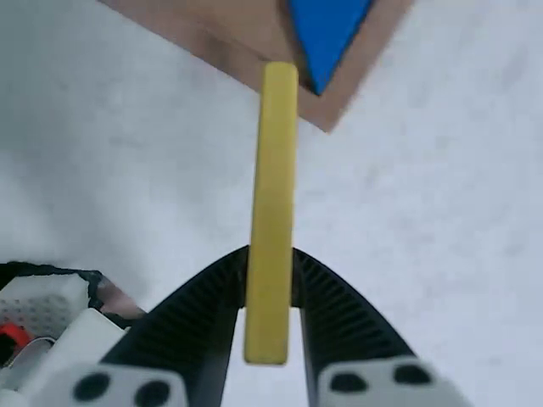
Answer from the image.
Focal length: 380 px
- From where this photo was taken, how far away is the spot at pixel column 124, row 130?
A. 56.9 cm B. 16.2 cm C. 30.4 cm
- B
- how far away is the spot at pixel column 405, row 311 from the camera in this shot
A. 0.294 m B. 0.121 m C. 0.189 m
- C
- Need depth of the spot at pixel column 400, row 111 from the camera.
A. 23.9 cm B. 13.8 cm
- B
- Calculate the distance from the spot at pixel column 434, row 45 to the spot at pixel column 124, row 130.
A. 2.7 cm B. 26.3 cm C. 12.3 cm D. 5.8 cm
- C
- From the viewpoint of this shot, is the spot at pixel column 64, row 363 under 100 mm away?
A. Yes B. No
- B
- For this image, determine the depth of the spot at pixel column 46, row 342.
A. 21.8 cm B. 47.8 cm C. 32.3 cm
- A
